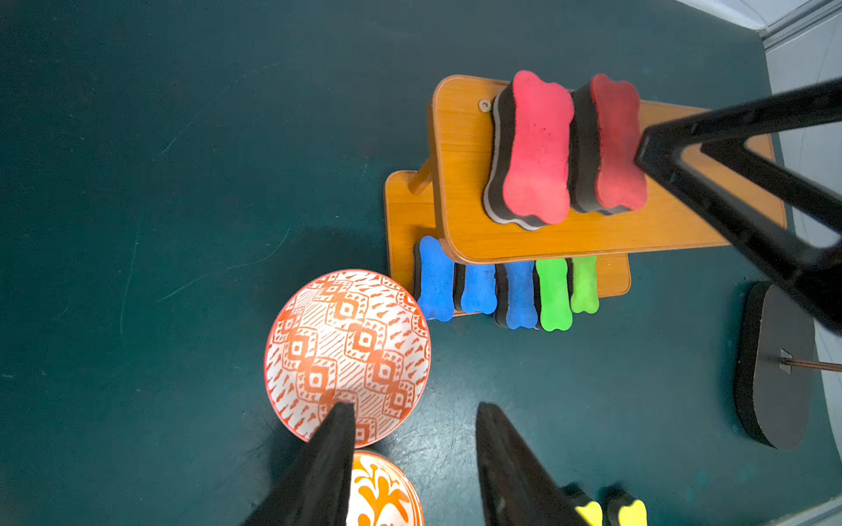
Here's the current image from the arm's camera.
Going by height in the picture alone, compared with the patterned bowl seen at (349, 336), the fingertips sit lower.
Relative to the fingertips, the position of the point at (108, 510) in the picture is lower.
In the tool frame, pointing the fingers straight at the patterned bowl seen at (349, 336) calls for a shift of 5.7 cm left and 8.4 cm down.
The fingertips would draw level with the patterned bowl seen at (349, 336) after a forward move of 13.3 cm.
